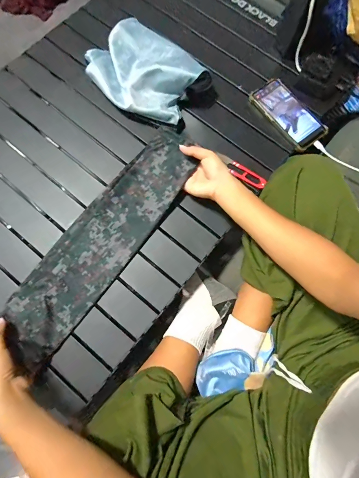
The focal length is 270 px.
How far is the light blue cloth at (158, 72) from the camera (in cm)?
53.7
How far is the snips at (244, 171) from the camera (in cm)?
52.8
